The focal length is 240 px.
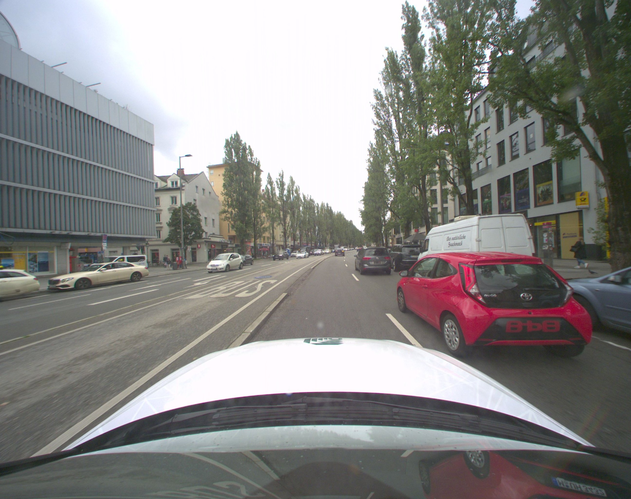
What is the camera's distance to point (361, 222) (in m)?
56.8

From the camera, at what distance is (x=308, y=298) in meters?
7.35

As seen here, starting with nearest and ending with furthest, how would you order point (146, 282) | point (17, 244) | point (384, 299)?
point (384, 299)
point (146, 282)
point (17, 244)

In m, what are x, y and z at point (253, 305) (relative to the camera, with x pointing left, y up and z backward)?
(1.73, -1.47, -6.17)

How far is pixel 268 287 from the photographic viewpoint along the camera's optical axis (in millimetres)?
8956

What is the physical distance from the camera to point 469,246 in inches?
307

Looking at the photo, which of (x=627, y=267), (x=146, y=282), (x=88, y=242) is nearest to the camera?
(x=627, y=267)

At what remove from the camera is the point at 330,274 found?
45.9 feet

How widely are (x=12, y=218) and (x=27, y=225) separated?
1.05m

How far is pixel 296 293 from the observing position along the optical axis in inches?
319

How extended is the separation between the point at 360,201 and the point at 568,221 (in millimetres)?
37797

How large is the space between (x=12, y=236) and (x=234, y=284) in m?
26.1

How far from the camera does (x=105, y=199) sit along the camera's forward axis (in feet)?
91.6

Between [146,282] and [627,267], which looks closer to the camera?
[627,267]

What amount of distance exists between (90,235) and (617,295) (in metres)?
37.4

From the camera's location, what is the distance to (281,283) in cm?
1020

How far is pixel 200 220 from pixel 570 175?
49.4 meters

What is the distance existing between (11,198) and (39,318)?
24.6 metres

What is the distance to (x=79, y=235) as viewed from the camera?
25736mm

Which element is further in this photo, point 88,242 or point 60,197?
point 88,242

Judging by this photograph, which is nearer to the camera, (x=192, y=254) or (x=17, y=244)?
(x=17, y=244)

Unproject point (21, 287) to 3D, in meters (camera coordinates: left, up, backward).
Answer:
(13.96, -1.81, -11.04)

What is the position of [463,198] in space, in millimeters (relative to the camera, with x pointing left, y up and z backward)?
(-10401, 3569, -17103)
